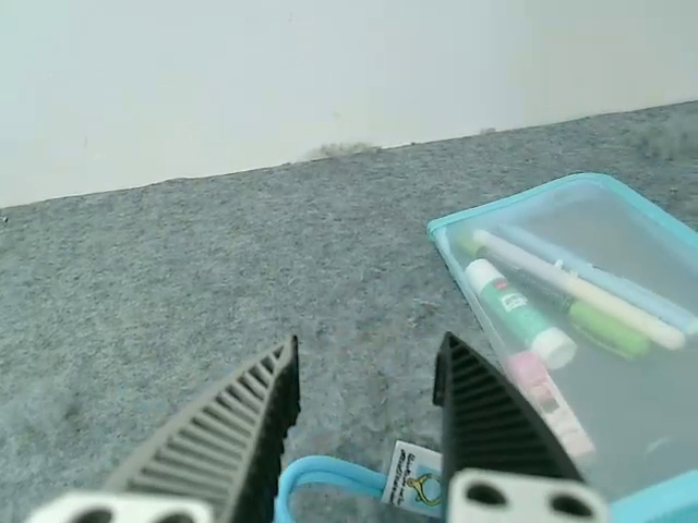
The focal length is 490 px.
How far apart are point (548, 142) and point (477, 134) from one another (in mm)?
70

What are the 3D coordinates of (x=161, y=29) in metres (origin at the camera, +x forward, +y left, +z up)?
(0.417, 0.157, 0.198)

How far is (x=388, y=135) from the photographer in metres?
0.491

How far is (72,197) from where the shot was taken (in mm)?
445

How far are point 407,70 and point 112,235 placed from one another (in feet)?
0.980

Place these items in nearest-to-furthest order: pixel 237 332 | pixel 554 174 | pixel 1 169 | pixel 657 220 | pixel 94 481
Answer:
pixel 94 481
pixel 237 332
pixel 657 220
pixel 554 174
pixel 1 169

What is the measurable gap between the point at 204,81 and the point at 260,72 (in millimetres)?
50

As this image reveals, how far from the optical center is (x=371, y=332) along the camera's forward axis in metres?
0.293

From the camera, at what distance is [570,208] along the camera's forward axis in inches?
14.57

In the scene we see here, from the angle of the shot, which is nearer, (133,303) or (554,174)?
(133,303)

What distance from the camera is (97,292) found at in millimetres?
344

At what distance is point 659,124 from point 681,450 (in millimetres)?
347

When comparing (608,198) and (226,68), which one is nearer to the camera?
(608,198)

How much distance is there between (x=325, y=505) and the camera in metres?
0.219

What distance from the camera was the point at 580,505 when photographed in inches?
2.92

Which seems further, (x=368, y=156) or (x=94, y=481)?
(x=368, y=156)

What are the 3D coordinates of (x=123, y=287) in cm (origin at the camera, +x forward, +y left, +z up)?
(34.6, 15.7, -1.6)

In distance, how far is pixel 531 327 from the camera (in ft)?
0.935

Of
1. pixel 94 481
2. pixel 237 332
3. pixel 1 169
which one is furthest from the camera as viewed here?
pixel 1 169

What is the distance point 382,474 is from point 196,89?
36.9 cm

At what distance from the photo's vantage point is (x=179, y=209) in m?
0.418

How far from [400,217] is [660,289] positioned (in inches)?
6.99

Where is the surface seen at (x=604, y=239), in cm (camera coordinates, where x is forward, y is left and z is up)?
(34.0, -17.7, 1.7)
